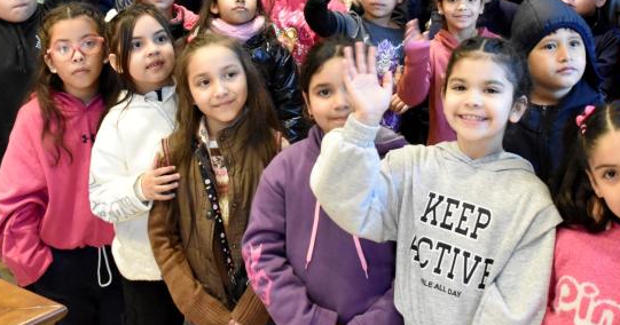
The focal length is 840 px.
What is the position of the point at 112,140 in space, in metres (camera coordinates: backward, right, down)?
(-2.07, -0.48, -0.06)

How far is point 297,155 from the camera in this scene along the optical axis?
1813 mm

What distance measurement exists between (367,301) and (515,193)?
15.6 inches

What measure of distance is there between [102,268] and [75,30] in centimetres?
63

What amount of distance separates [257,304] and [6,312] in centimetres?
57

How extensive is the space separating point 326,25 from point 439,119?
20.6 inches

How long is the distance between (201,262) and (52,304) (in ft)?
1.50

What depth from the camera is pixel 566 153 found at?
1.63 meters

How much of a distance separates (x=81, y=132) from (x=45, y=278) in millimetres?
395

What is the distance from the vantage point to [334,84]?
1828 millimetres

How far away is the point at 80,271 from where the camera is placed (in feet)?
7.43

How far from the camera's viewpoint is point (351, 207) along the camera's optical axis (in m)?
1.58

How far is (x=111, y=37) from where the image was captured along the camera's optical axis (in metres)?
2.18

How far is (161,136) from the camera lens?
2.10m

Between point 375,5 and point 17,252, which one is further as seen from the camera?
point 375,5

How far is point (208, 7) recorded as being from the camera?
108 inches

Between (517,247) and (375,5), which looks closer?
(517,247)

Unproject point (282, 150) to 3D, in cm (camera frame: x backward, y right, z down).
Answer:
(-191, -6, -3)

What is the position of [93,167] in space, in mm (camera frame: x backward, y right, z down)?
(-2056, -520, 11)

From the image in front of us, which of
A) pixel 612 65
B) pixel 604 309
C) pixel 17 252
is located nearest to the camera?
pixel 604 309

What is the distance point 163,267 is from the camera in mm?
1947

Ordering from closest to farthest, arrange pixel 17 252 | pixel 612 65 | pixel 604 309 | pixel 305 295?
pixel 604 309 → pixel 305 295 → pixel 17 252 → pixel 612 65

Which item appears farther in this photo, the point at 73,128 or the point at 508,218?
the point at 73,128
